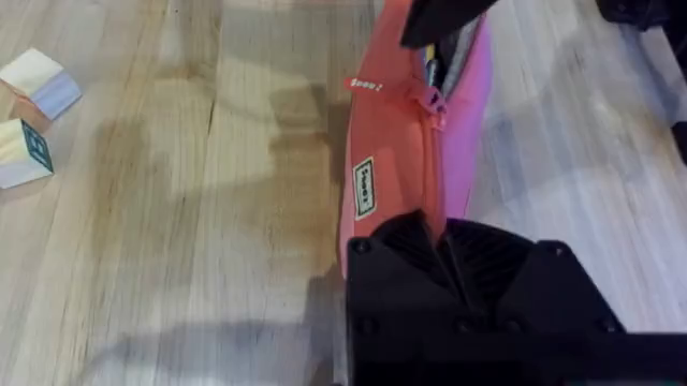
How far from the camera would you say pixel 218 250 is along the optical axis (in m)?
0.264

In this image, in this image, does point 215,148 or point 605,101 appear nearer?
point 215,148

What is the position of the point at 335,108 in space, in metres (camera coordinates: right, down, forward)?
(-0.004, -0.072, 0.320)

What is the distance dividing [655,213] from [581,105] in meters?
0.111

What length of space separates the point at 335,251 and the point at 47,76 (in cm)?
22.7

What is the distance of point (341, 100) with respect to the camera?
324 millimetres

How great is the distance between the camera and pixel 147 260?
10.04 inches

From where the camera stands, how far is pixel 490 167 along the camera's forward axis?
31.9 cm

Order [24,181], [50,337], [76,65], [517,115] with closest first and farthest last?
[50,337] → [24,181] → [76,65] → [517,115]

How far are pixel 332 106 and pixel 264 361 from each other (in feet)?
0.646

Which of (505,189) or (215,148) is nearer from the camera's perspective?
(215,148)

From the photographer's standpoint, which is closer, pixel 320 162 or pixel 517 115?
pixel 320 162

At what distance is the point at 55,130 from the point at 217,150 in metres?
0.114

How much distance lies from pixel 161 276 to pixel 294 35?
22.6cm

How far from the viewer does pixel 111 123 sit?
0.288 meters

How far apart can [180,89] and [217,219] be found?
113mm

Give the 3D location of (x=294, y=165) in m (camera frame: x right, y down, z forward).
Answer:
(-0.034, -0.024, 0.295)

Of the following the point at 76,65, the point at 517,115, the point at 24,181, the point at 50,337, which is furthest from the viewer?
the point at 517,115

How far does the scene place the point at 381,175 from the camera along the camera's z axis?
0.205 meters

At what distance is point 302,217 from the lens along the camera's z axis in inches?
11.03

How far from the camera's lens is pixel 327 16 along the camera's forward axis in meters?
0.358

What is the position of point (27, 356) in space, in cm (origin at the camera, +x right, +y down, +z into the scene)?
(-18.1, 9.2, 22.6)

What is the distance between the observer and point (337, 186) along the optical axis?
0.963ft
